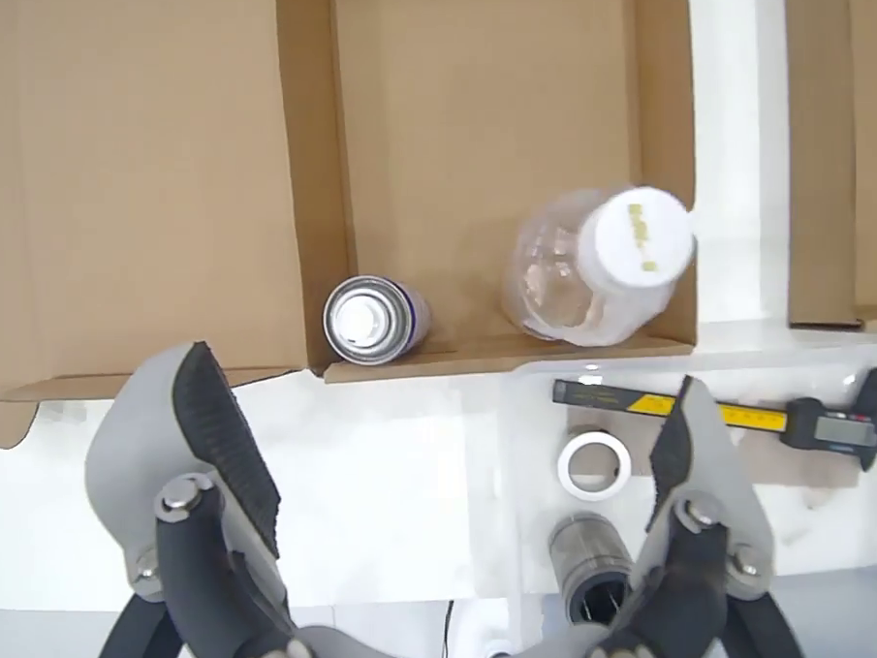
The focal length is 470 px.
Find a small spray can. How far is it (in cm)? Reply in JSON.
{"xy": [369, 318], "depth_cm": 21.9}
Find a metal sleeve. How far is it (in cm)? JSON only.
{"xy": [591, 557], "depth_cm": 27.9}
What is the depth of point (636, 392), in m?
0.315
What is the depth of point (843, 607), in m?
0.305
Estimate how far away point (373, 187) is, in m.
0.312
